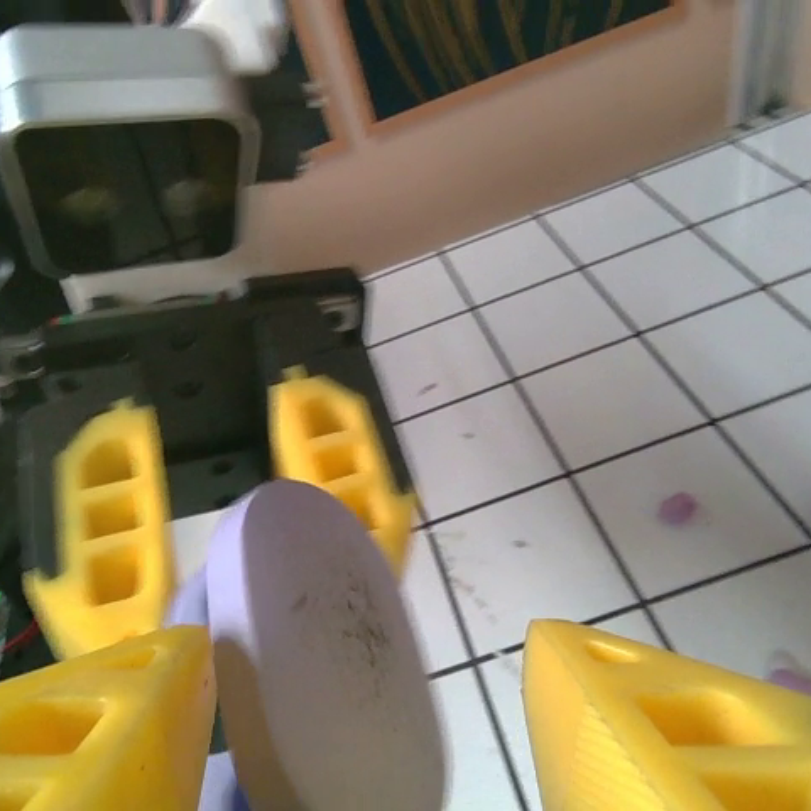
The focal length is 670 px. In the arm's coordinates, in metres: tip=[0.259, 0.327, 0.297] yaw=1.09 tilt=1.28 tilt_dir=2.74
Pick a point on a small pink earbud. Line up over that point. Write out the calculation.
Small pink earbud: at (678, 504)
Going straight down, the gripper lands at: (390, 691)
Gap right in the picture: about 0.121 m
Gap up in the picture: about 0.205 m
Picture right, in the arm's axes = (cos(yaw), sin(yaw)) = (cos(1.09), sin(1.09)) = (0.462, 0.887)
Picture up, in the arm's axes = (-sin(yaw), cos(yaw)) = (-0.887, 0.462)
Move = gap right * picture right + gap up * picture up = 0.121 * (0.462, 0.887) + 0.205 * (-0.887, 0.462) = (-0.126, 0.202) m
Goal = tip + move = (0.259, 0.327) + (-0.126, 0.202) = (0.133, 0.529) m
Length of the move = sqrt((-0.126)^2 + 0.202^2) = 0.238 m
Already lined up (within 0.02 m)? 0.238 >= 0.02, so no
